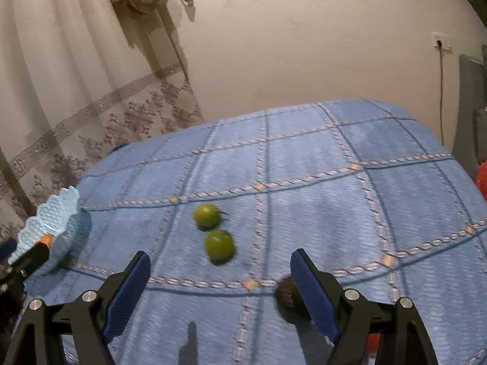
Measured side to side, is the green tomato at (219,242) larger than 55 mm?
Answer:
no
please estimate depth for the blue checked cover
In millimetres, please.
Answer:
around 207 mm
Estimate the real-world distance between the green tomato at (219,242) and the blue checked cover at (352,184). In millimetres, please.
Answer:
around 163 mm
